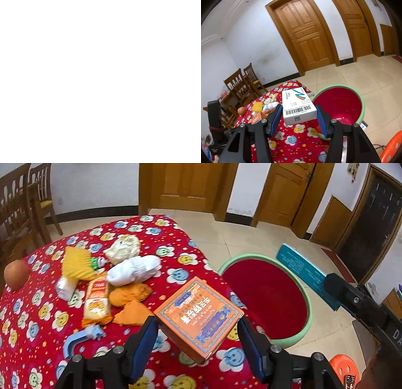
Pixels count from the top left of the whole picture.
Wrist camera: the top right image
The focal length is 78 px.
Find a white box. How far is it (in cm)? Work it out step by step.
Location: (298, 105)
Edge pixels: (282, 109), (312, 102)
Size in pixels = sqrt((312 - 282)**2 + (109 - 102)**2) = 31 px
Real size ~ 4.7 cm
Depth = focal length * real size / size in pixels = 78 * 4.7 / 31 = 11.8 cm
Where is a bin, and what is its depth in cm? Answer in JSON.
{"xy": [340, 106], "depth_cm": 37.9}
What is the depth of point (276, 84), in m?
2.149
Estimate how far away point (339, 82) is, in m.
1.147
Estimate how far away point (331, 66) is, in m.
1.684
